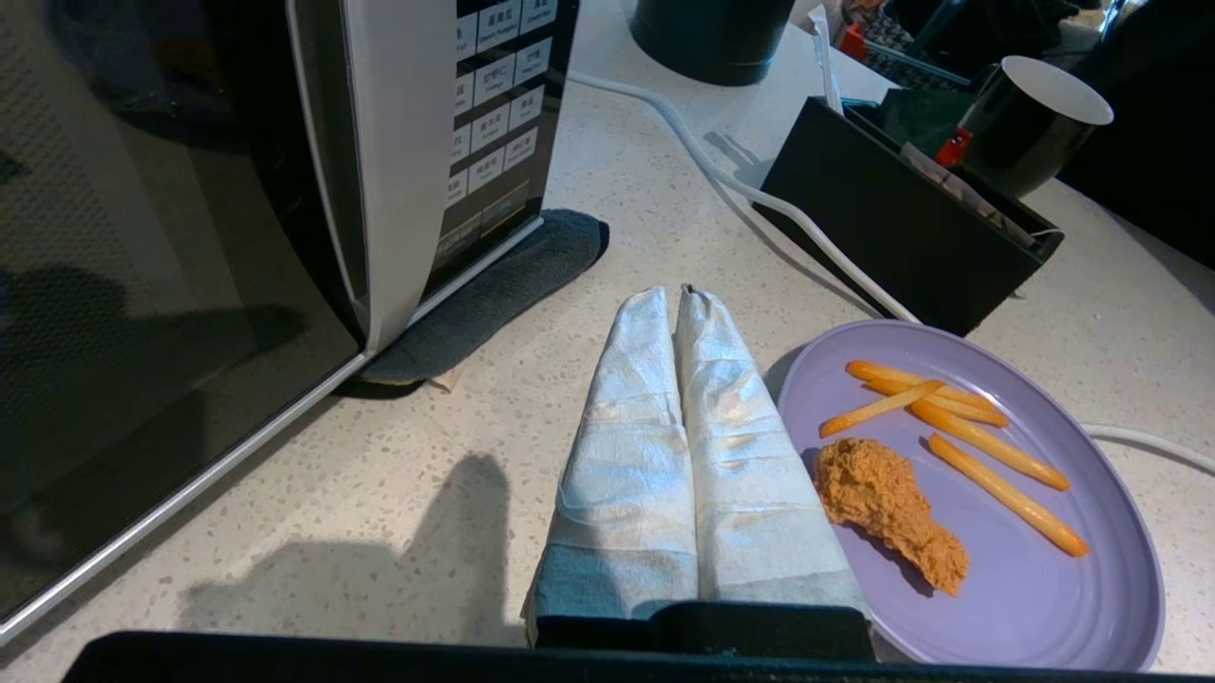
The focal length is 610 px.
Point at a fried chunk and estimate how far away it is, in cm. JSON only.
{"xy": [887, 507], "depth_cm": 27.6}
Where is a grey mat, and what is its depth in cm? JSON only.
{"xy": [493, 285], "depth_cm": 31.4}
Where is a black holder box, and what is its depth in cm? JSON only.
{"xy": [903, 219], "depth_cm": 37.4}
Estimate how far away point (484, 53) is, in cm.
21.3
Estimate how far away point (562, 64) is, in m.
0.26
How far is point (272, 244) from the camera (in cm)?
18.1
